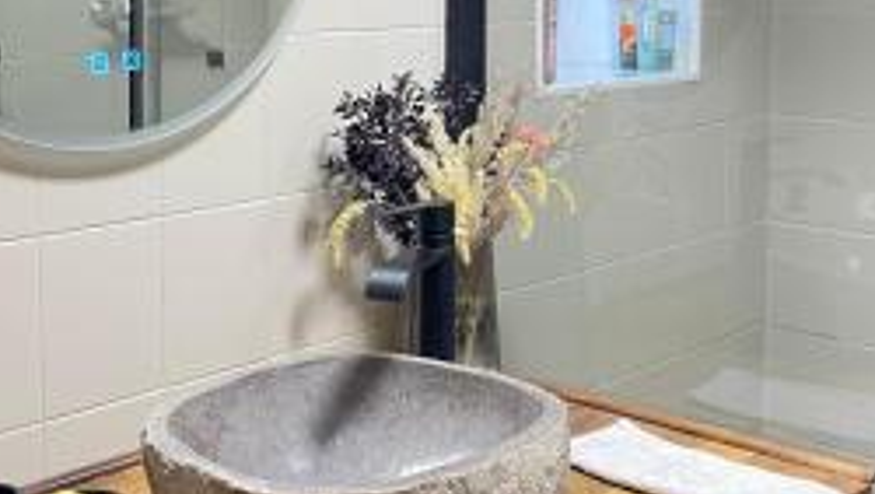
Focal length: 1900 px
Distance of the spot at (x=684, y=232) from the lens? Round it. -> That's 2.6 m.
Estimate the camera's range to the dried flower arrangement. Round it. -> It's roughly 2.2 m from the lens.
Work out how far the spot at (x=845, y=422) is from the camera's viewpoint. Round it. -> Looks like 2.6 m.
